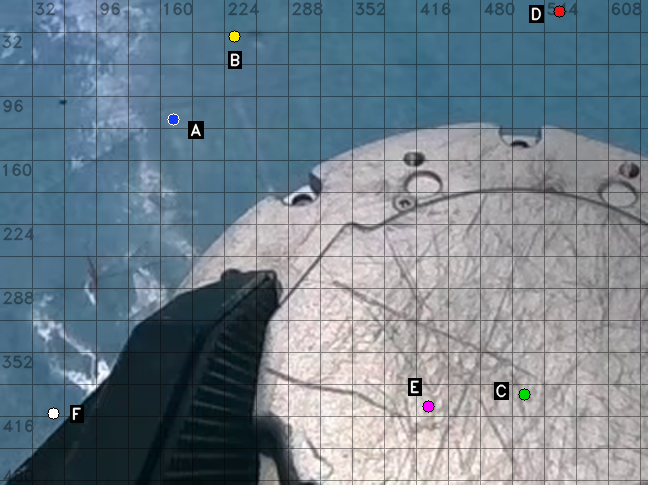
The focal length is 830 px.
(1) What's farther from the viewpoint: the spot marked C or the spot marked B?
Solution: The spot marked B
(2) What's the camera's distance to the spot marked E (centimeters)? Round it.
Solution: 9 cm
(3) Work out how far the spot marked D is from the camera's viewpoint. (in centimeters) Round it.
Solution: 18 cm
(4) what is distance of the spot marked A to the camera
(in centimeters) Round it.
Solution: 16 cm
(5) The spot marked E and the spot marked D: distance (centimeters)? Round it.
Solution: 12 cm
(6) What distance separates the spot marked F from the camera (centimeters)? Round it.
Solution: 13 cm
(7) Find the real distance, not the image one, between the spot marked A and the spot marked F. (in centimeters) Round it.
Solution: 6 cm
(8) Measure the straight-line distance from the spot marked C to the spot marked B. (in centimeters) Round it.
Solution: 12 cm
